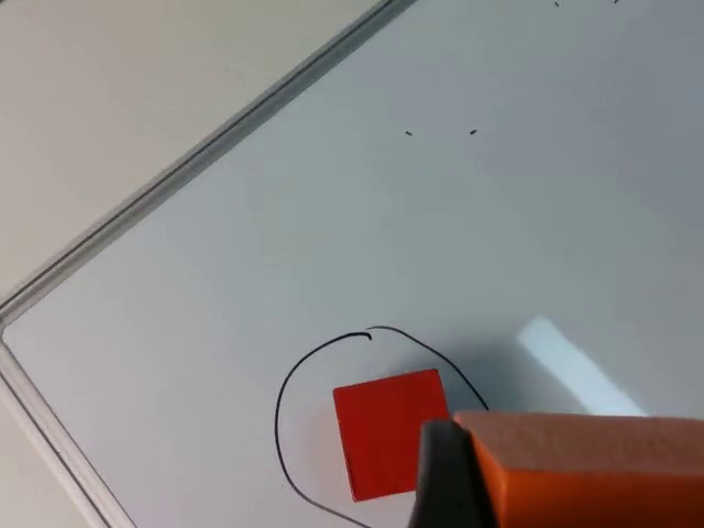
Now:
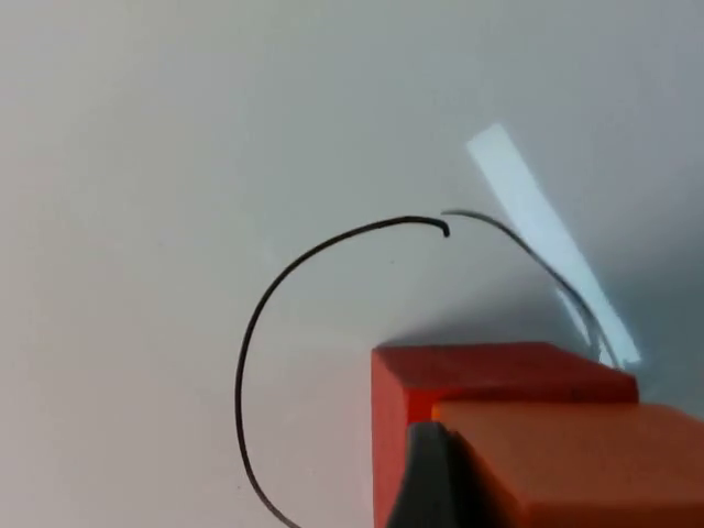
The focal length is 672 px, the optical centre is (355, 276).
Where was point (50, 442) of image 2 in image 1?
[184, 476]
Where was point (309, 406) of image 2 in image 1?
[313, 439]
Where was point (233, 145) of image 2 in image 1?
[261, 314]
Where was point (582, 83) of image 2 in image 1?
[427, 255]
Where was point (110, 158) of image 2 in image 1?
[205, 331]
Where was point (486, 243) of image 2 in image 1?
[393, 340]
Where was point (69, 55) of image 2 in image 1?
[184, 288]
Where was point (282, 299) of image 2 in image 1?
[292, 385]
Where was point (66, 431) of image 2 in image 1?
[191, 469]
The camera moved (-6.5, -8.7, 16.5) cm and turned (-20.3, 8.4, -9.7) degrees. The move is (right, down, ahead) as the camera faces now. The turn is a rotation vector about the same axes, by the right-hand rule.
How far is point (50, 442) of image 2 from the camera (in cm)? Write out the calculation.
In image 1: (184, 476)
Lens distortion: small
Without the rotation = (184, 476) rotated by (20.3, -8.4, 9.7) degrees = (69, 196)
Disparity in y = 196 - 442 = -246 px
Pixels from centre = 196 - 276 = -80 px
Depth = (focal length × move down - pixels from centre × move ahead) / disparity = (672 × (-8.7) - (-80) × 16.5) / (-246) = (-5846.4 - (-1320)) / (-246) = -4526.4 / (-246) = 18.4 cm
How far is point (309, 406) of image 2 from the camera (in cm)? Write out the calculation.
In image 1: (313, 439)
Lens distortion: small
Without the rotation = (313, 439) rotated by (20.3, -8.4, 9.7) degrees = (207, 181)
Disparity in y = 181 - 406 = -225 px
Pixels from centre = 181 - 276 = -95 px
Depth = (focal length × move down - pixels from centre × move ahead) / disparity = (672 × (-8.7) - (-95) × 16.5) / (-225) = (-5846.4 - (-1567.5)) / (-225) = -4278.9 / (-225) = 19.0 cm
